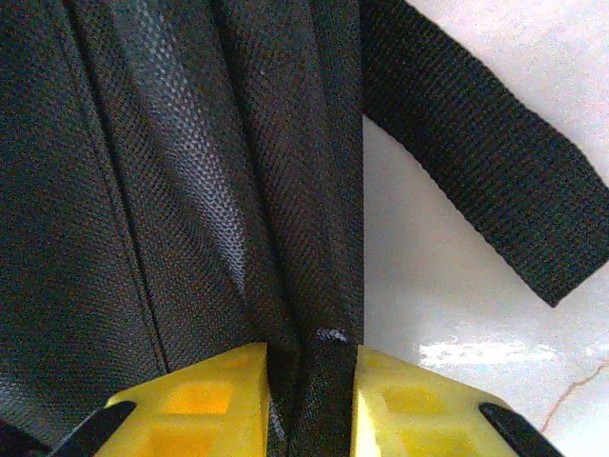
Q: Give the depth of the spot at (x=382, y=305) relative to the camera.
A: 4.5 inches
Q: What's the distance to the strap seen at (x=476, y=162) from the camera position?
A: 3.6 inches
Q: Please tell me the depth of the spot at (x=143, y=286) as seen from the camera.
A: 4.3 inches
